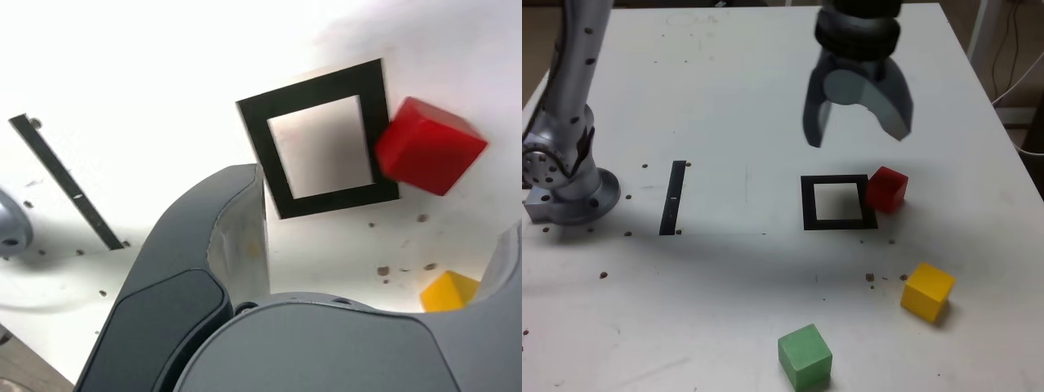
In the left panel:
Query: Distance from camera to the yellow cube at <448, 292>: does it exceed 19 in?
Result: no
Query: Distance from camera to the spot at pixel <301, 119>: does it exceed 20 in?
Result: no
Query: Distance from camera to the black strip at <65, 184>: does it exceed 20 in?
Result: no
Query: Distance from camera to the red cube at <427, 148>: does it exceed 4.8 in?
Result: yes
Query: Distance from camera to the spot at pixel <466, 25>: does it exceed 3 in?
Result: yes
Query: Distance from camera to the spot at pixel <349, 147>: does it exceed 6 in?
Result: yes
